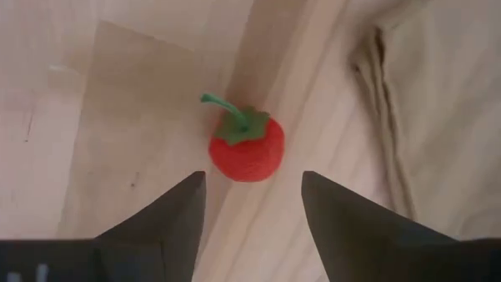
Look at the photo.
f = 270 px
In the approach direction, what's the distance between the fingertips and the red toy strawberry (metres)? A rough figure will do. Number only.
0.02
In the hand cam, gripper up or down to aim squarely at the green stem?
up
